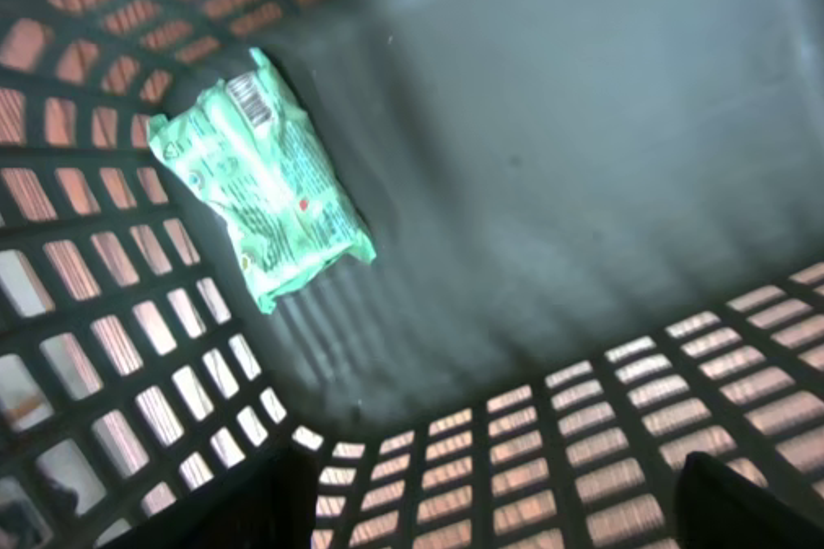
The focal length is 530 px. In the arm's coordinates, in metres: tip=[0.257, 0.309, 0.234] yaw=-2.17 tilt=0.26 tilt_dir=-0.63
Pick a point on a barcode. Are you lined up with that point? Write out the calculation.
Barcode: at (245, 88)
Spot straight below the gripper: (486, 273)
Offset right in the picture ≈ -0.122 m
Offset up in the picture ≈ 0.097 m
Picture right, in the arm's axes = (cos(yaw), sin(yaw)) = (cos(-2.17), sin(-2.17)) = (-0.564, -0.826)
Picture up, in the arm's axes = (-sin(yaw), cos(yaw)) = (0.826, -0.564)
Move = offset right × picture right + offset up × picture up = -0.122 × (-0.564, -0.826) + 0.097 × (0.826, -0.564) = (0.149, 0.046) m
Target = tip + move = (0.257, 0.309) + (0.149, 0.046) = (0.406, 0.355) m
Length of the move = √(0.149² + 0.046²) = 0.156 m
Lined up (within 0.02 m)? 0.156 ≥ 0.02, so no
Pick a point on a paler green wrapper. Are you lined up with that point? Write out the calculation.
Paler green wrapper: at (240, 147)
Spot straight below the gripper: (486, 273)
Offset right in the picture ≈ -0.128 m
Offset up in the picture ≈ 0.068 m
Picture right, in the arm's axes = (cos(yaw), sin(yaw)) = (cos(-2.17), sin(-2.17)) = (-0.564, -0.826)
Picture up, in the arm's axes = (-sin(yaw), cos(yaw)) = (0.826, -0.564)
Move = offset right × picture right + offset up × picture up = -0.128 × (-0.564, -0.826) + 0.068 × (0.826, -0.564) = (0.128, 0.067) m
Target = tip + move = (0.257, 0.309) + (0.128, 0.067) = (0.385, 0.376) m
Length of the move = √(0.128² + 0.067²) = 0.144 m
Lined up (within 0.02 m)? 0.144 ≥ 0.02, so no
